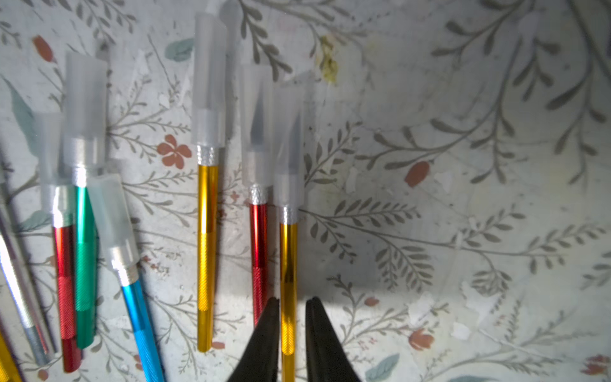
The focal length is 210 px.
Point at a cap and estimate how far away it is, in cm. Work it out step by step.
Position in the image: (207, 110)
Endpoints: (193, 79), (225, 80)
Apparent size = √((225 - 193)² + (80 - 79)²) = 32 px
True size ≈ 1.1 cm
Distance = focal length · true size / apparent size = 210 · 1.1 / 32 = 7.2 cm
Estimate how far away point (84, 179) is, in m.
0.090
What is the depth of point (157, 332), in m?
0.120
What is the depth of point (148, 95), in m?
0.087
